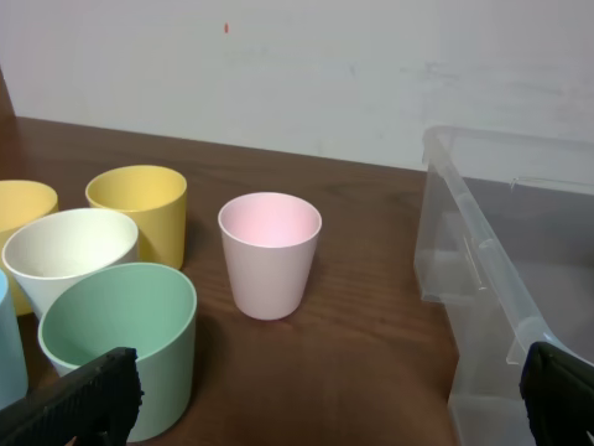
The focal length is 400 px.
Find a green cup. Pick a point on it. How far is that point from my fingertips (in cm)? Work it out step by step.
Where the fingertips would meet: at (319, 366), depth ≈ 9.5 cm
Green cup: at (126, 307), depth ≈ 25.4 cm
Ahead = object depth - fingertip depth = 25.4 - 9.5 = 15.9 cm
Right of the fingertips ≈ -12.4 cm
Down from the fingertips ≈ 1.9 cm
Total distance = sqrt(ahead^2 + right^2 + down^2) = sqrt(15.9^2 + (-12.4)^2 + 1.9^2) = 20.3 cm
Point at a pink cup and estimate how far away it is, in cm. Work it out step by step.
Location: (269, 222)
Edge pixels: (265, 192), (287, 315)
Span in the image = sqrt((287 - 265)^2 + (315 - 192)^2) = 125 px
Real span ≈ 10.3 cm
Distance from the camera = focal length * real span / span in the image = 400 * 10.3 / 125 = 33.0 cm
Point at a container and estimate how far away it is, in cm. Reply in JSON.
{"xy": [536, 203], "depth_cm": 38.8}
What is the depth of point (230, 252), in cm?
29.0
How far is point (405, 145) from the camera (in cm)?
59.5
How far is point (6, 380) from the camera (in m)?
0.228
